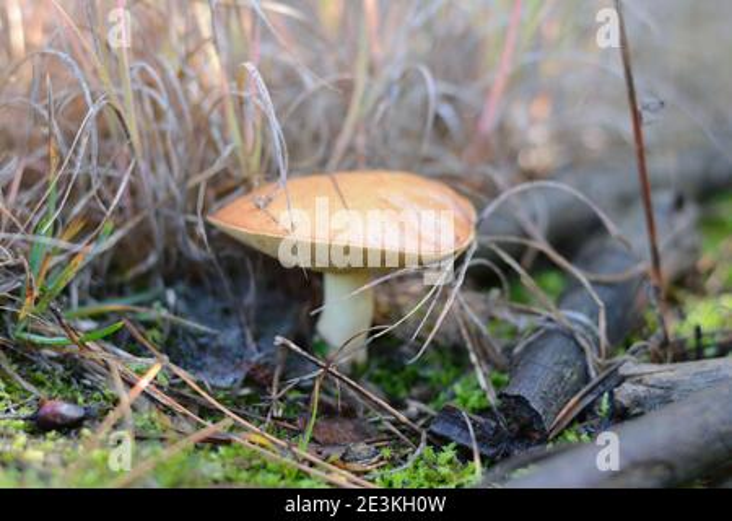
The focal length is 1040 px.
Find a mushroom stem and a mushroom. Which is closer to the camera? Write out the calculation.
Mushroom stem: at (347, 311), depth ≈ 34.6 cm
Mushroom: at (352, 236), depth ≈ 29.7 cm
Depths: 29.7 < 34.6
Closer: mushroom
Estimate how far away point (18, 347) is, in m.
0.310
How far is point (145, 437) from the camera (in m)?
0.288
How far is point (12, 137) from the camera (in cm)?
36.0
